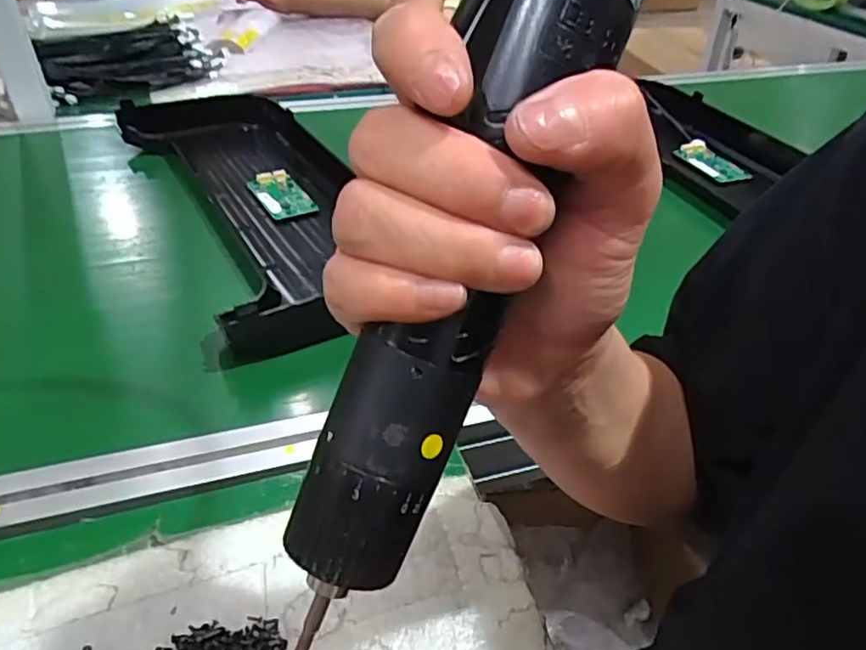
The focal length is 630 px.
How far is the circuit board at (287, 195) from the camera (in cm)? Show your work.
Opposite edges: (262, 172), (298, 218)
Actual size ≈ 6.3 cm
Size in the image = √((298 - 262)² + (218 - 172)²) = 58 px
Distance = focal length × actual size / size in the image = 630 × 6.3 / 58 = 68.4 cm
